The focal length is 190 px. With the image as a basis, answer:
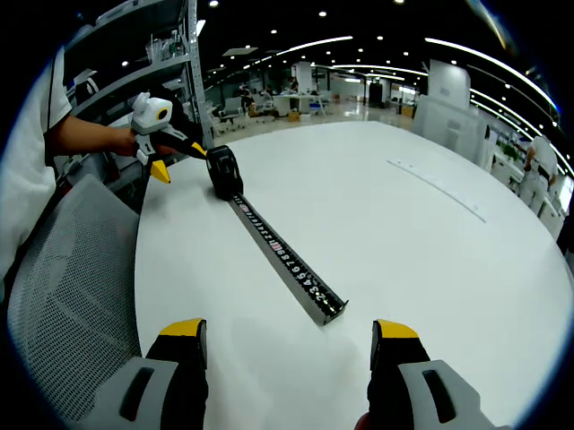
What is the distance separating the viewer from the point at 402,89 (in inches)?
146.92

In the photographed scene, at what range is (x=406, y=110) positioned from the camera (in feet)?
12.88

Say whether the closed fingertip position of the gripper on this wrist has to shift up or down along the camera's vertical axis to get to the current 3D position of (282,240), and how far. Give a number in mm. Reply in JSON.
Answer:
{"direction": "up", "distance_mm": 46}

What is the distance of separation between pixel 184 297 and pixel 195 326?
11.2cm

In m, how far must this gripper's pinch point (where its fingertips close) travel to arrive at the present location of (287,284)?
0.06

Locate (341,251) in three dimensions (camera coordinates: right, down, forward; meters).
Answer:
(0.058, 0.027, 0.208)

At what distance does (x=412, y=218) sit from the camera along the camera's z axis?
0.782ft

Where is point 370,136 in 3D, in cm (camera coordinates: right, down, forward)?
(28.4, -31.9, 56.7)

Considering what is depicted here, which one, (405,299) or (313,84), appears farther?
(313,84)

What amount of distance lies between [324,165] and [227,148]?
205 millimetres

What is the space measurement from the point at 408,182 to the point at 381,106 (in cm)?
615.1

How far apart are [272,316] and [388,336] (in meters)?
0.11

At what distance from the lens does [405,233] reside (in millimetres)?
218

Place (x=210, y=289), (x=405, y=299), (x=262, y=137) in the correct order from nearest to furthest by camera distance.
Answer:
(x=405, y=299), (x=210, y=289), (x=262, y=137)

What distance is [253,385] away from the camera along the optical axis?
11.0cm

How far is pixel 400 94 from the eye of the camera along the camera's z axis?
388.8cm

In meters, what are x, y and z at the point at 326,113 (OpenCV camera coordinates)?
(0.983, -3.008, 4.281)

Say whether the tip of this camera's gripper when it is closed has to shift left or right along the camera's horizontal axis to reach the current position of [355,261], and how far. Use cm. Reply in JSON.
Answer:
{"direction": "right", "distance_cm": 6.8}

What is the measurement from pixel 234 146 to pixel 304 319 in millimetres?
580

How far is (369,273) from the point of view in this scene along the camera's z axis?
0.598 ft

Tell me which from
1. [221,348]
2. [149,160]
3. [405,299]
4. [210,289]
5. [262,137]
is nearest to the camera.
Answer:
[221,348]

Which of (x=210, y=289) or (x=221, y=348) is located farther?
(x=210, y=289)

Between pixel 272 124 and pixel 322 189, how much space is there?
4196 millimetres

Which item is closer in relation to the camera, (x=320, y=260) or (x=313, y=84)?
(x=320, y=260)

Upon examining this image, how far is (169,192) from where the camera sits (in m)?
0.38

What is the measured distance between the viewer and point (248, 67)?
420.5 cm

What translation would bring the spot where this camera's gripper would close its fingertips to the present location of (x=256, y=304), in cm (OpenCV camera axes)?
(-3.6, 1.1, 4.2)
